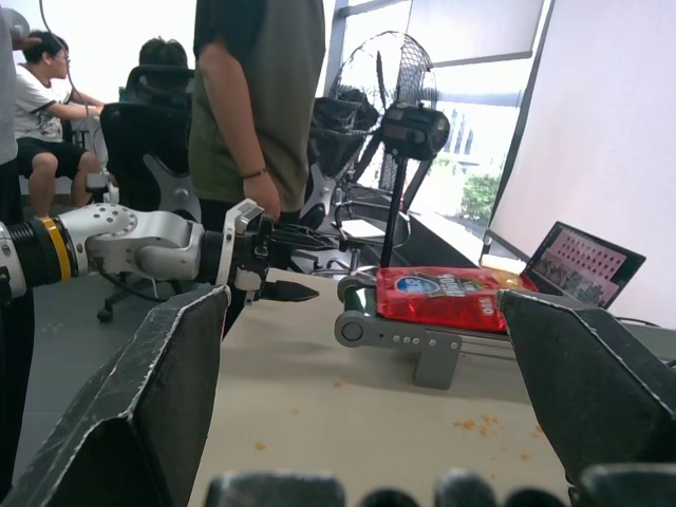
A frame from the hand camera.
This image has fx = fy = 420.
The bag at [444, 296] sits 44.6 centimeters from the camera.
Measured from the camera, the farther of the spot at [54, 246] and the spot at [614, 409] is the spot at [54, 246].
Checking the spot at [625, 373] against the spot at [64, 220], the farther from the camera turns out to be the spot at [64, 220].
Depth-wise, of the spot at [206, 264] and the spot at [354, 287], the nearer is the spot at [206, 264].
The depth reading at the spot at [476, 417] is 41.9 centimeters.
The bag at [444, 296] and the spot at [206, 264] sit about 24.6 centimeters from each other.
